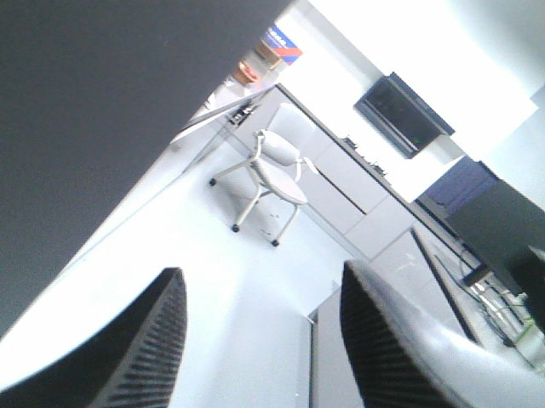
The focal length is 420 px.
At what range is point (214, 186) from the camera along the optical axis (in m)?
3.142

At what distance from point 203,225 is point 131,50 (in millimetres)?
2327

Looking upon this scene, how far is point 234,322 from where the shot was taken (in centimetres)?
213.6

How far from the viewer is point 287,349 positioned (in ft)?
7.423

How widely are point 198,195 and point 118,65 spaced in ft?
8.422

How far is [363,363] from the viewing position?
101 millimetres

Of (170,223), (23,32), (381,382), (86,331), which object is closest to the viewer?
(381,382)

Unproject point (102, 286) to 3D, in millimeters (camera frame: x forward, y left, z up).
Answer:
(1689, 633, -397)

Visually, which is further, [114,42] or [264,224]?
[264,224]

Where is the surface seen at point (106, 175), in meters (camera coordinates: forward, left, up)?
(0.404, 0.148, 0.011)

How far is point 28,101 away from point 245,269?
93.92 inches

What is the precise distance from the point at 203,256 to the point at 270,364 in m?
0.680

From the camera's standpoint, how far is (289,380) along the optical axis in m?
2.084

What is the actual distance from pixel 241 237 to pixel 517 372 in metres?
2.795

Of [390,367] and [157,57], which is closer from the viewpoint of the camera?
[390,367]

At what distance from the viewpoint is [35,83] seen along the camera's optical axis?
288 mm

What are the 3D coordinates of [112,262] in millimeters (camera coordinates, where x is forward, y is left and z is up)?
(1826, 642, -326)

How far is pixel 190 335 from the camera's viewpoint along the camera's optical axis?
184.7 centimetres

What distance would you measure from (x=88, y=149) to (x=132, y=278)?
5.233 ft

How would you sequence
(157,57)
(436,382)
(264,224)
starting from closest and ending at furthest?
(436,382), (157,57), (264,224)

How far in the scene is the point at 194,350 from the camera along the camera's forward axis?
1.798 meters

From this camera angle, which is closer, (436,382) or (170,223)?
(436,382)

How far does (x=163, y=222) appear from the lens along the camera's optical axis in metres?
2.336
